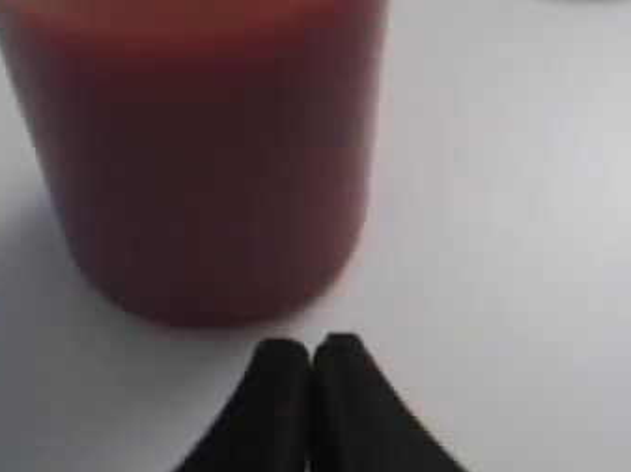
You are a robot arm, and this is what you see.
What distance is the point at (294, 140) from the camera at, in mm?
It's roughly 152 mm from the lens.
Which is closest to the camera between the point at (615, 221) and the point at (266, 448)?
The point at (266, 448) is the nearer one.
For this image, is the camera closer to the point at (170, 105) or not, when compared with the point at (379, 178)? Yes or no?
yes
what depth is the point at (370, 471) at
Give it in mm.
It's roughly 86 mm from the lens.
The point at (609, 263) is how far from the camera, in mm?
It's about 207 mm away.
How much distance lies between the point at (170, 105) and the point at (615, 221), point to point, in mm?
Estimated: 120 mm.
How far is the point at (370, 471) to the point at (609, 263), in mm?
Around 136 mm, point to point.
